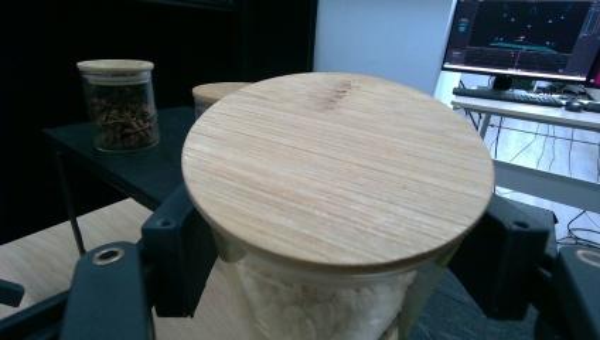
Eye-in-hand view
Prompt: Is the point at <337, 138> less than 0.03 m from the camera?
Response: no

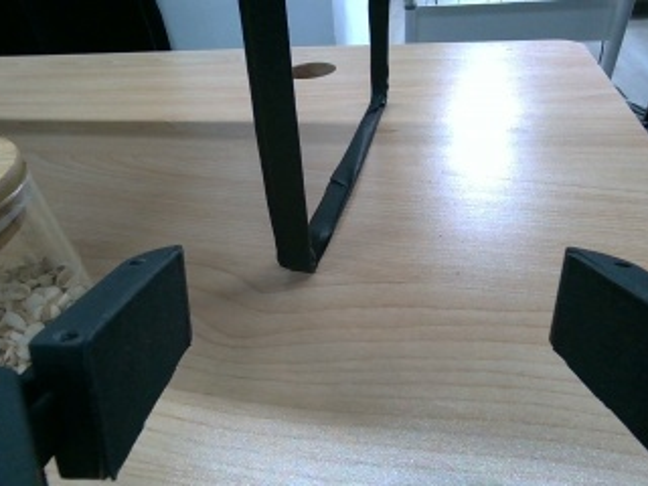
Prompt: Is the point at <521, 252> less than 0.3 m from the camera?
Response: yes

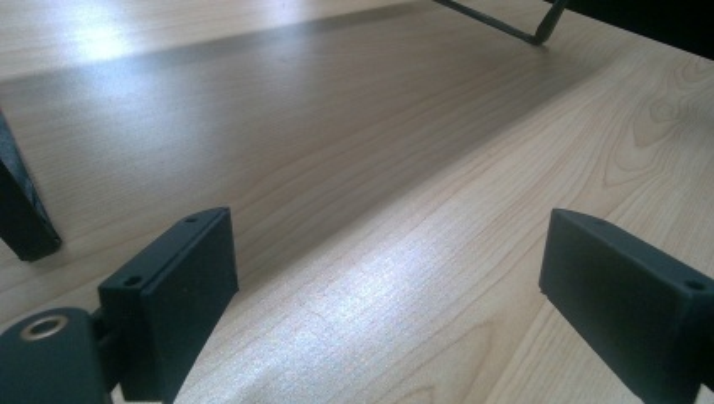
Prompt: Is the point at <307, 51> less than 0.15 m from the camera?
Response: no

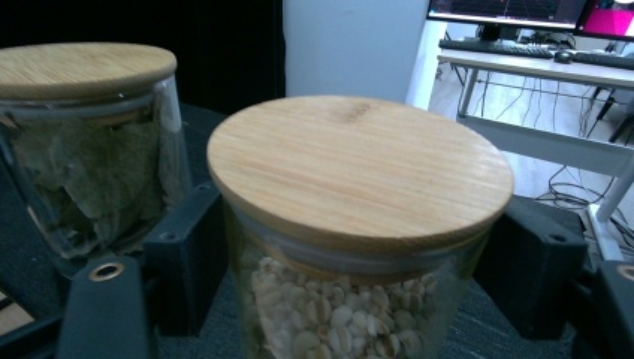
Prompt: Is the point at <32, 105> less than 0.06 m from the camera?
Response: no

